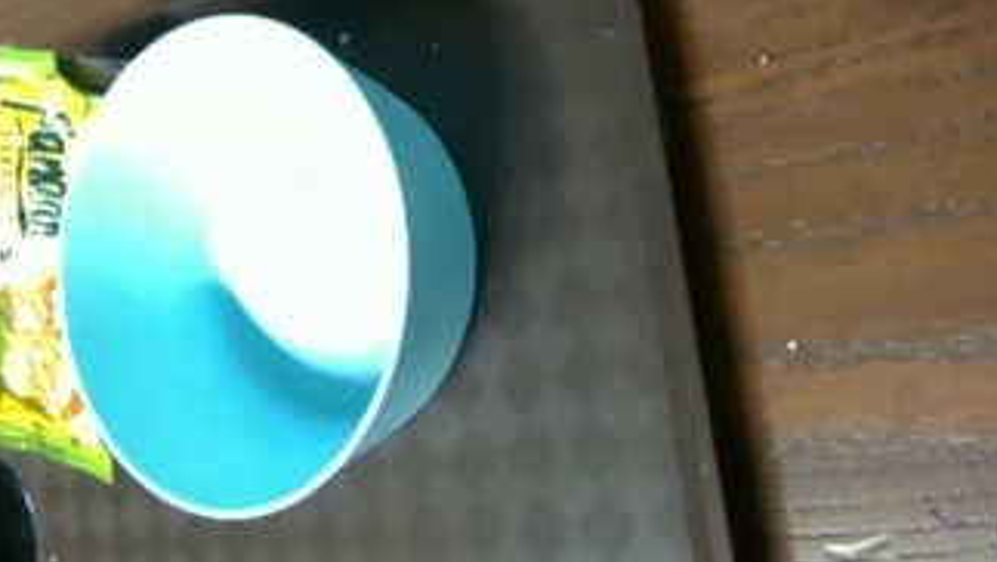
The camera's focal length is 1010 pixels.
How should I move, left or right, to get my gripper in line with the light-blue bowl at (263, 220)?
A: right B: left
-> B: left
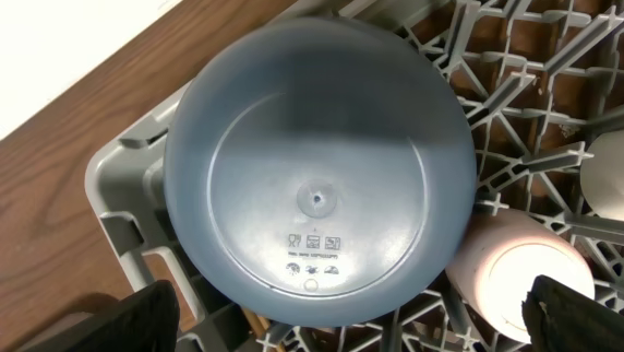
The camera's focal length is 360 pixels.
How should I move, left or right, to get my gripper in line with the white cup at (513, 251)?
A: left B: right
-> B: right
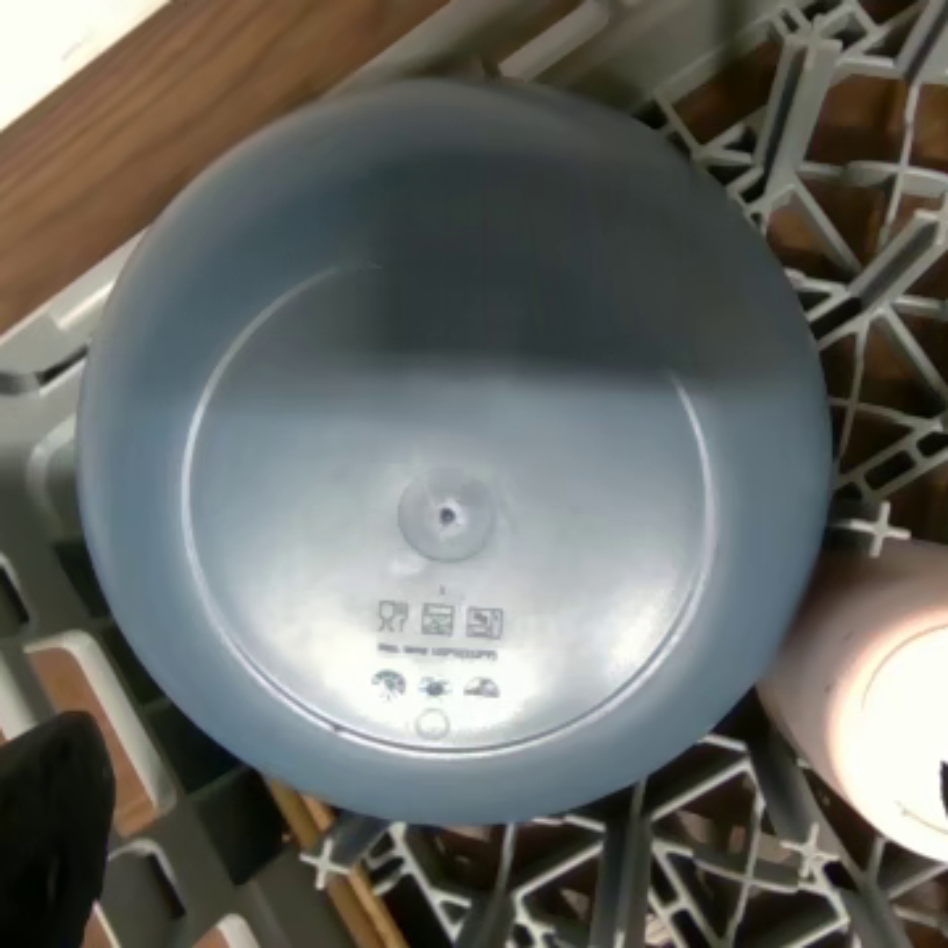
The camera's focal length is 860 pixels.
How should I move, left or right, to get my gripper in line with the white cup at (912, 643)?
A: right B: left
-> A: right
